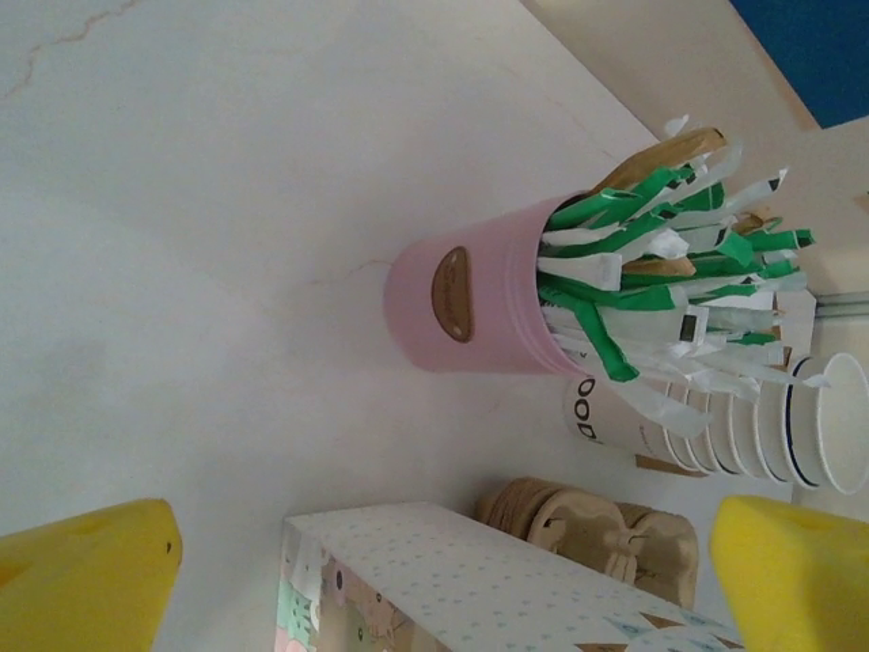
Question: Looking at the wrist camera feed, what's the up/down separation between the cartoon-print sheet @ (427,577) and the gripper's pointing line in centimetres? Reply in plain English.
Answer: Around 13.7 cm down, I think.

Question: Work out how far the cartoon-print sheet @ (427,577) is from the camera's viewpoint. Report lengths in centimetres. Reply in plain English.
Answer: 24.2 cm from the camera.

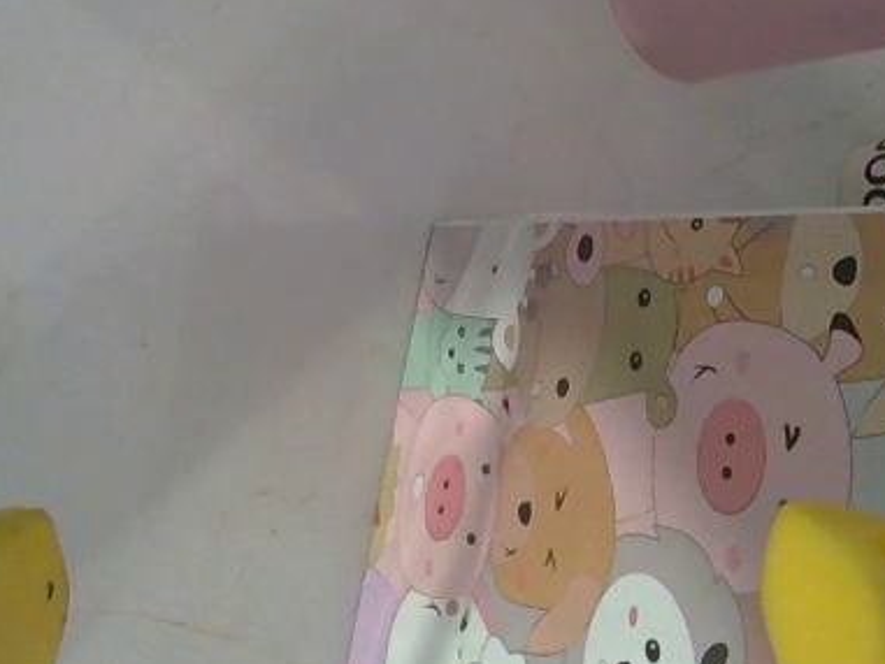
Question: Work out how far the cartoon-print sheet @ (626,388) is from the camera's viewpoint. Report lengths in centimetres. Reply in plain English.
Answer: 24.7 cm from the camera.

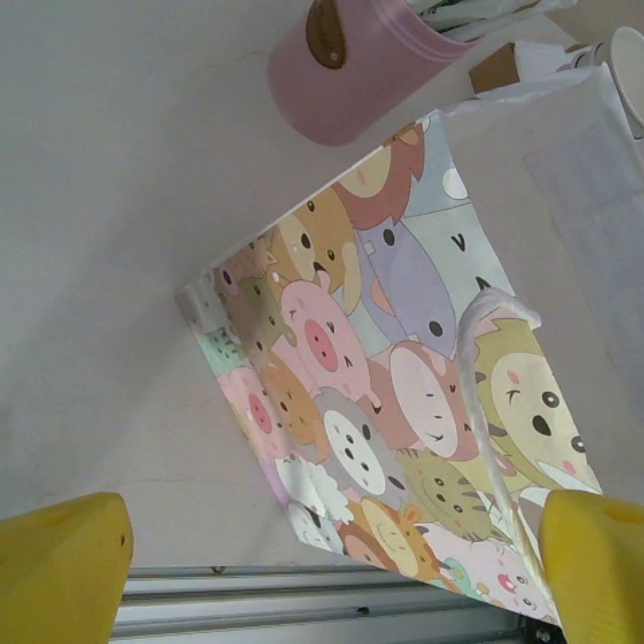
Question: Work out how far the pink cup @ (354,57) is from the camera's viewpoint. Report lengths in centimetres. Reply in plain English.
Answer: 37.5 cm from the camera.

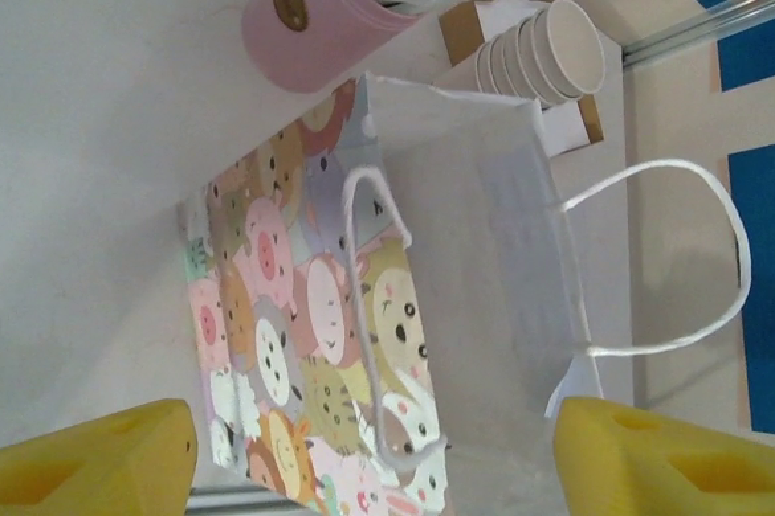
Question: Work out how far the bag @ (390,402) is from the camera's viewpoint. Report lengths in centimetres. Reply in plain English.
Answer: 21.9 cm from the camera.

